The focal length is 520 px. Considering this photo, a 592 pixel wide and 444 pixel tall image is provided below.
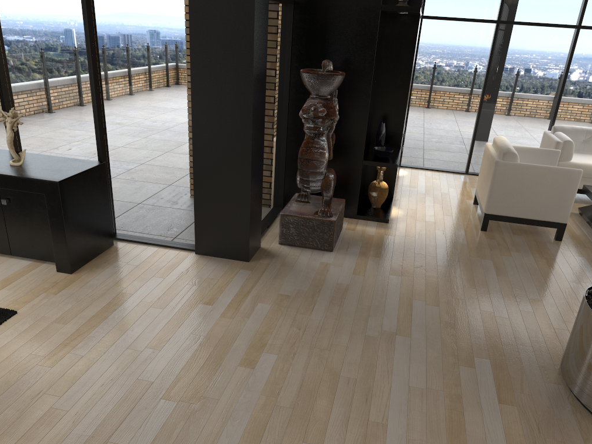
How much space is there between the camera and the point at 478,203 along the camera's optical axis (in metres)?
5.89

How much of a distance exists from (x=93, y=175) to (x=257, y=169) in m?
1.30

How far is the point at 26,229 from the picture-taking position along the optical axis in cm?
404

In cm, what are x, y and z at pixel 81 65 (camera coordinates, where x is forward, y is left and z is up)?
(425, 171, 124)

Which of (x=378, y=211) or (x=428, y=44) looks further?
(x=428, y=44)

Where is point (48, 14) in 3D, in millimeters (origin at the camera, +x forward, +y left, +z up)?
(4167, 1912, 1597)

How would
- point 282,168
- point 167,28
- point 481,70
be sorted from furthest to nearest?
1. point 481,70
2. point 282,168
3. point 167,28

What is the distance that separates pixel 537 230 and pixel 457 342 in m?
2.76

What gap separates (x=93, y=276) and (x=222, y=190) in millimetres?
1210

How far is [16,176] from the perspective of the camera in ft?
12.4

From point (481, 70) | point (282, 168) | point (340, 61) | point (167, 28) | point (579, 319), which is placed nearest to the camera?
point (579, 319)

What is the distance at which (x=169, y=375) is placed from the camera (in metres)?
2.88

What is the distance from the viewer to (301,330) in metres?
3.42

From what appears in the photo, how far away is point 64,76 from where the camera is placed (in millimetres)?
4311

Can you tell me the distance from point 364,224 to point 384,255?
79 centimetres

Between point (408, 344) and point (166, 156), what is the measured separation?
2.47 metres

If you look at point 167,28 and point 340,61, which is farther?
point 340,61

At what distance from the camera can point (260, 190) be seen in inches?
175

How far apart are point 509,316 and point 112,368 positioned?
278 centimetres

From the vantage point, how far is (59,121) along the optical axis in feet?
14.6

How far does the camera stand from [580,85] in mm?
7052

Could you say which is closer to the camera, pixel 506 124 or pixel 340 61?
pixel 340 61

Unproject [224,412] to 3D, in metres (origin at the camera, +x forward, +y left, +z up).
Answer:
(2.63, 0.37, -1.00)
